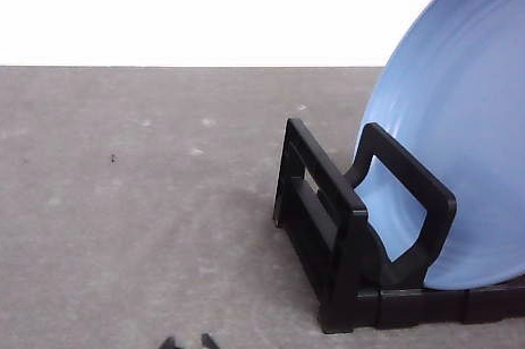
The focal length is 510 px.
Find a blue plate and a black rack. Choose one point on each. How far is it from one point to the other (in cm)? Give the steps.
Blue plate: pixel (454, 95), depth ≈ 33.5 cm
Black rack: pixel (366, 290), depth ≈ 28.4 cm
Gap in the image plane ≈ 14.1 cm
Depth gap = 33.5 - 28.4 = 5.1 cm
Straight-line distance = sqrt(gap in the image plane^2 + depth gap^2) = sqrt(14.1^2 + 5.1^2) = 15.0 cm
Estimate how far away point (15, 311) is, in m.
0.297
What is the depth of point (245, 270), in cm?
33.2
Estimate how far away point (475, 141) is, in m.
0.314
